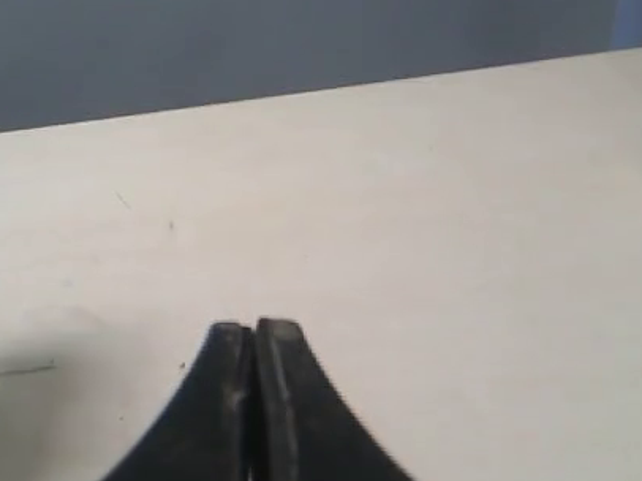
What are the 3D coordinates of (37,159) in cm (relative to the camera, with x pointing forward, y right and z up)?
(64.1, -24.0, 6.8)

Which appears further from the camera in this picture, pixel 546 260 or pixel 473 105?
pixel 473 105

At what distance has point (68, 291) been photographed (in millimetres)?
505

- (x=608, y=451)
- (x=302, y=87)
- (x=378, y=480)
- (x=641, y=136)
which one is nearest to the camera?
(x=378, y=480)

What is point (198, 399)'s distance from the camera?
92 millimetres

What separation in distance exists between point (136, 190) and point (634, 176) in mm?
360

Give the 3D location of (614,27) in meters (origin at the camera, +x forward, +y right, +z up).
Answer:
(0.918, 0.338, 0.247)

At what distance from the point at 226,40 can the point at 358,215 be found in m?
0.460

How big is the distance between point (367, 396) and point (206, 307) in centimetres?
12.0

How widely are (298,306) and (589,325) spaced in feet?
0.537

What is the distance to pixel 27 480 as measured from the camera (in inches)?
15.53

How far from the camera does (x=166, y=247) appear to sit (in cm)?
53.3

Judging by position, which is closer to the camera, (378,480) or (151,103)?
(378,480)

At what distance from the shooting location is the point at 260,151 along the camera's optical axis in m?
0.624

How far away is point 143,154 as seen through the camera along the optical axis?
63.3cm

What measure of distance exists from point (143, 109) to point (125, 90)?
3.4 cm

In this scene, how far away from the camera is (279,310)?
0.477 m

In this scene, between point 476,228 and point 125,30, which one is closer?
point 476,228

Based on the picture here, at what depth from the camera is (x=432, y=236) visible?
0.524m

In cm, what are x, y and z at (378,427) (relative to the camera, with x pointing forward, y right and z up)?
(40.6, 2.8, -9.3)

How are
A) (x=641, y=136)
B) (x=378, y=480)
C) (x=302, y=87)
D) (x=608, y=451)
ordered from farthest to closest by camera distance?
(x=302, y=87) > (x=641, y=136) > (x=608, y=451) > (x=378, y=480)

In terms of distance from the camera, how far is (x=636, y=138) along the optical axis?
0.598 m

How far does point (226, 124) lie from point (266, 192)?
11.4 cm
